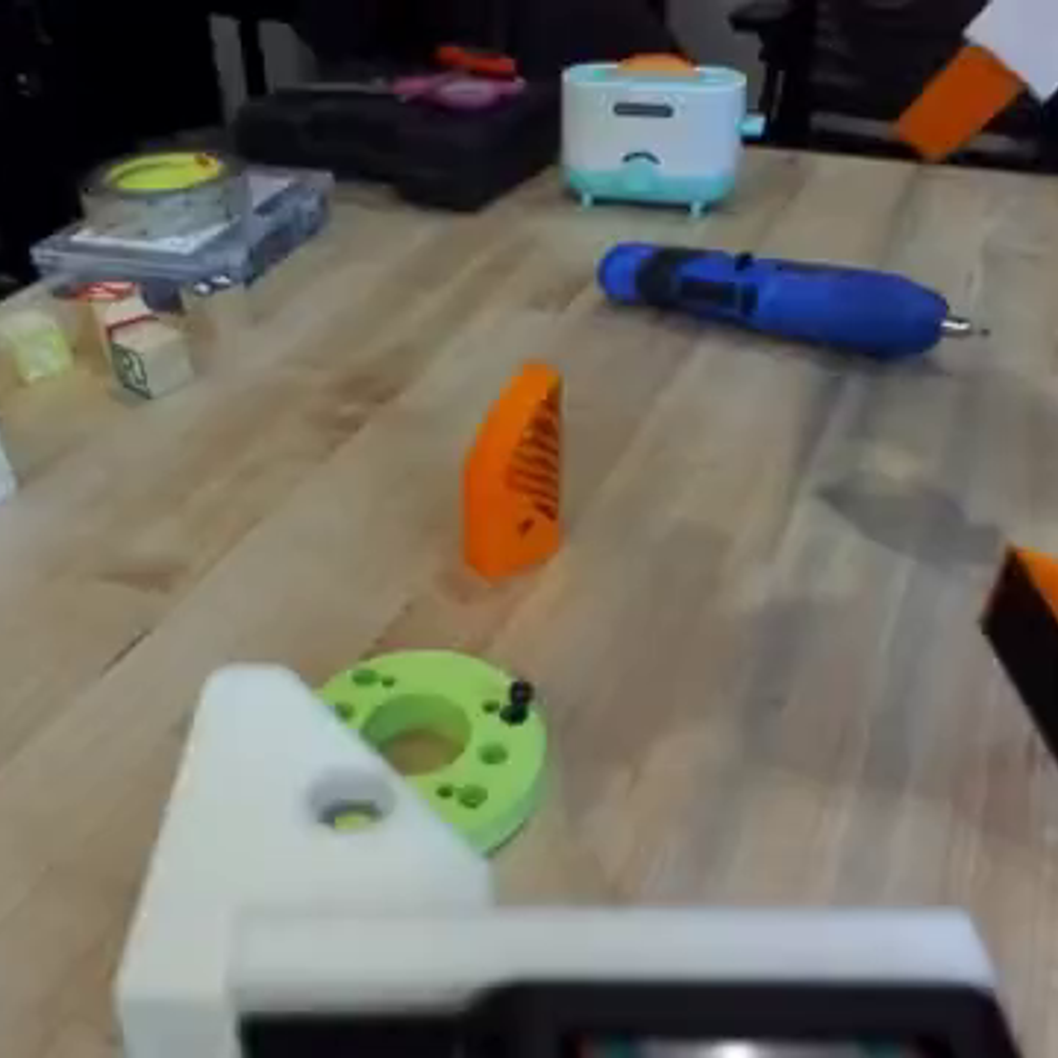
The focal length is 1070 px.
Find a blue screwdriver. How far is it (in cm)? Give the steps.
Position in the image: (856, 310)
Edge pixels: (607, 255), (968, 334)
Span in pixels = √((968 − 607)² + (334 − 255)²) = 370 px
Real span ≈ 21.9 cm
Depth = focal length × real span / span in pixels = 1070 × 21.9 / 370 = 63.3 cm
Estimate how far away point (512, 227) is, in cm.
79.9
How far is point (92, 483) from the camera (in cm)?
53.5
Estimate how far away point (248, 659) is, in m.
0.427
